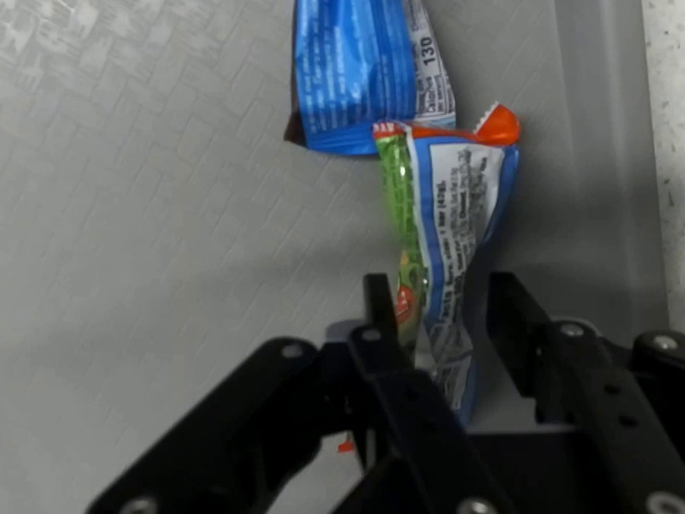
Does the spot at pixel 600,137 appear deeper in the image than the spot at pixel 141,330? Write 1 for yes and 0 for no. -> 0
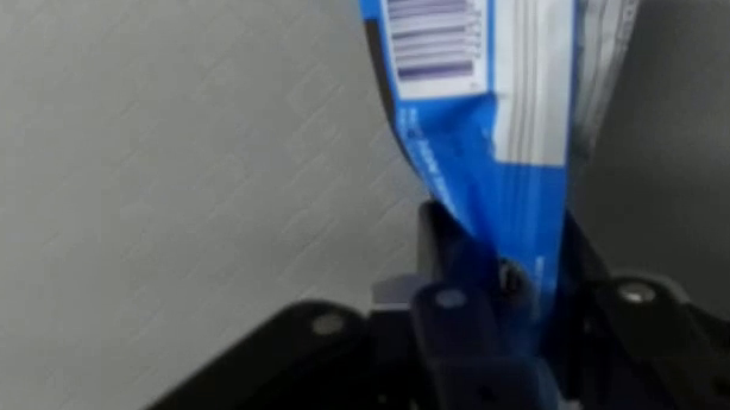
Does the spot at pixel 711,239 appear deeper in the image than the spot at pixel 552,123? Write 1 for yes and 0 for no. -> 1
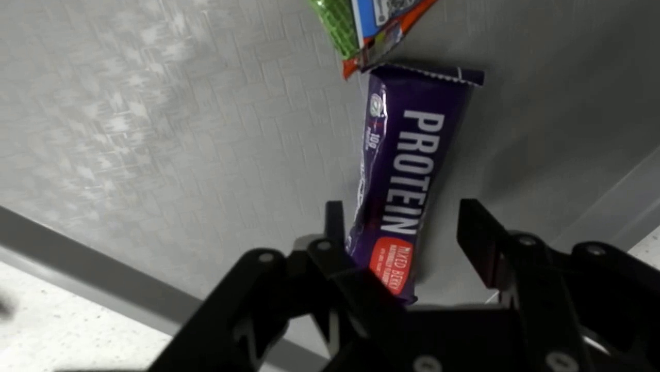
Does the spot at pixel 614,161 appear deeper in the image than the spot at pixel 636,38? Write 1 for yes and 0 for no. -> 1
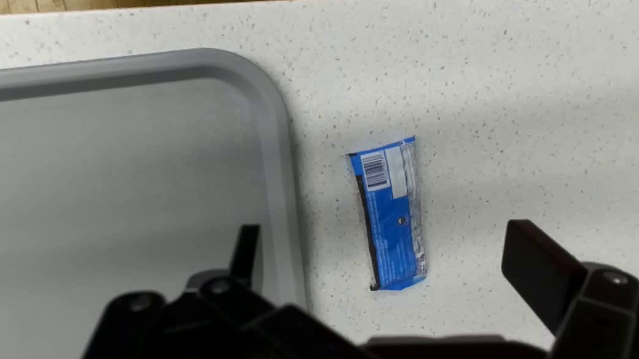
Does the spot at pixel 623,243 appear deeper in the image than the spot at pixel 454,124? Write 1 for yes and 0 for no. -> 1
